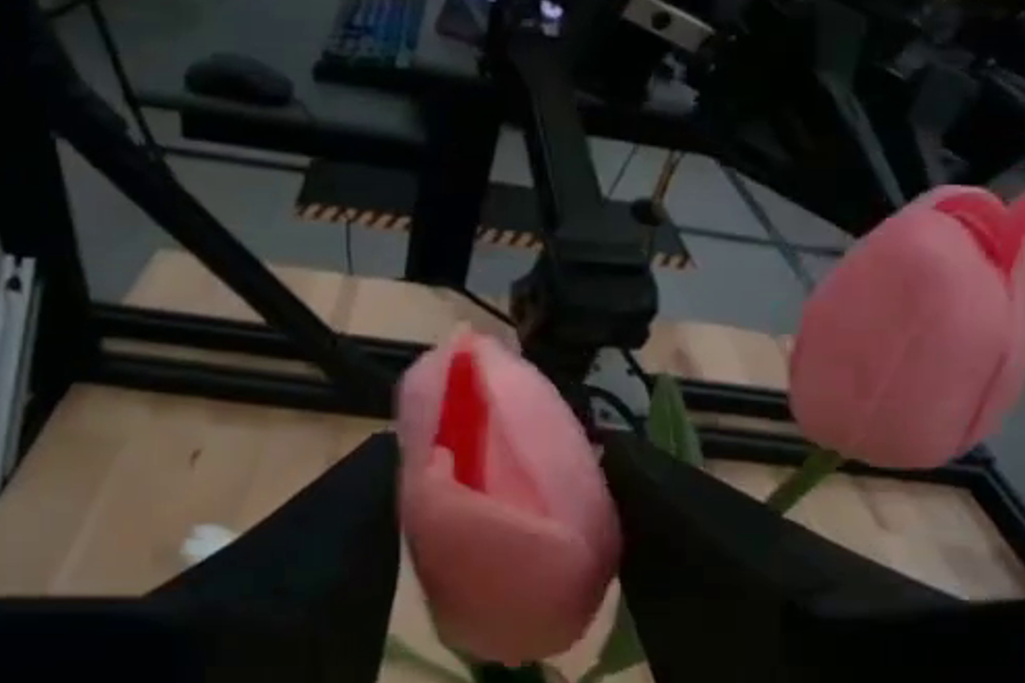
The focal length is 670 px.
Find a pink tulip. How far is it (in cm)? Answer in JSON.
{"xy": [928, 310], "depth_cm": 11.2}
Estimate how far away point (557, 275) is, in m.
0.431
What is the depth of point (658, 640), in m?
0.085
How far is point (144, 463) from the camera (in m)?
0.446
